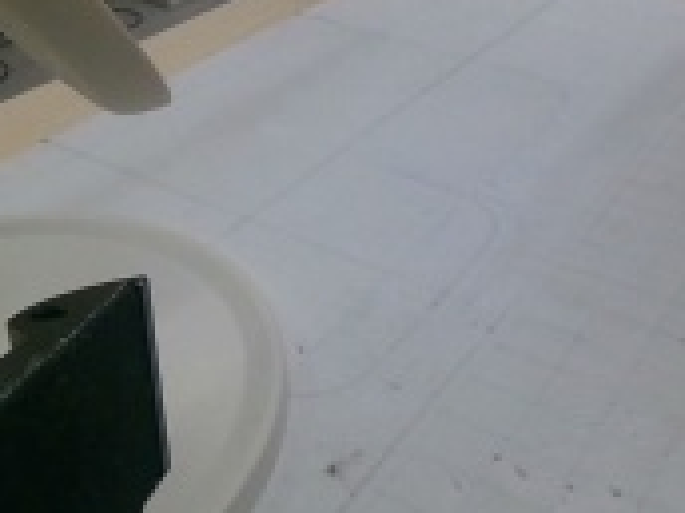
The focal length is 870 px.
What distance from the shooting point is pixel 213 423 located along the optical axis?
0.28m

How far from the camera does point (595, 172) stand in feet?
1.36

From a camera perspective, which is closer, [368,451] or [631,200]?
[368,451]

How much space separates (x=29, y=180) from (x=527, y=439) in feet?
0.88

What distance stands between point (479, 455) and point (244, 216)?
0.17 meters

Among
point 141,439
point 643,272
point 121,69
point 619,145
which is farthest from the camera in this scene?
point 619,145

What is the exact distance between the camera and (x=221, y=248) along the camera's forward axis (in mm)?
376

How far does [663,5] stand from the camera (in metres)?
0.59

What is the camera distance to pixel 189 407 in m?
0.29

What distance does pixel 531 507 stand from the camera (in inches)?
10.26

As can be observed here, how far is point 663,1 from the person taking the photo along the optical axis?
598mm

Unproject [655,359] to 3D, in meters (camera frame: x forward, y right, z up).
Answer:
(0.308, 0.116, -0.038)

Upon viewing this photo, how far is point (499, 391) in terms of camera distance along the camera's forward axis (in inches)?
11.83

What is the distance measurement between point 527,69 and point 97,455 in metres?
0.47

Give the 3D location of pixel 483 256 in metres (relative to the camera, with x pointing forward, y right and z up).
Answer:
(0.363, 0.061, 0.000)

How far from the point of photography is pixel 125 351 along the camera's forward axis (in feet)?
0.28

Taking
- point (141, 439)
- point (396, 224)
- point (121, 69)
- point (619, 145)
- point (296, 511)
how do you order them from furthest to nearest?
point (619, 145), point (396, 224), point (296, 511), point (121, 69), point (141, 439)

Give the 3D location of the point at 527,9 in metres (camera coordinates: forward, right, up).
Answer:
(0.587, 0.128, 0.170)

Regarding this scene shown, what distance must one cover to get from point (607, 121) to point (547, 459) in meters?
0.24

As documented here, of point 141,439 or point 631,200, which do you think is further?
point 631,200

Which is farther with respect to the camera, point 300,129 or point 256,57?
point 256,57

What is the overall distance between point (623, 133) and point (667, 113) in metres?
0.04

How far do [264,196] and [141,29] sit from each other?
193.2cm
